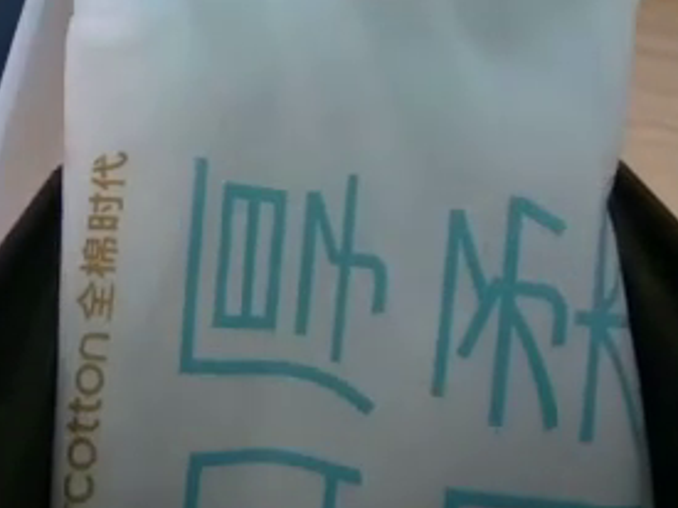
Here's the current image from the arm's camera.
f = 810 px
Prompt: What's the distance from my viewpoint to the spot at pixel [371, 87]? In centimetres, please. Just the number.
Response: 9.1

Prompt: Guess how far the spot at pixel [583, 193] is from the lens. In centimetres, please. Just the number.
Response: 9.4

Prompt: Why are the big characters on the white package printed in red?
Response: They aren't red; the big characters are teal.

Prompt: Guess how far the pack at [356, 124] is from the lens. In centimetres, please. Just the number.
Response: 9.0

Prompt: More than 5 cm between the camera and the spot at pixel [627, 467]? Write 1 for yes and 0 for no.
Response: 1

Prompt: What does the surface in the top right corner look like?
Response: It looks like light, tan-coloured wood.

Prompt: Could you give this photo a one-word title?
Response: Packaging

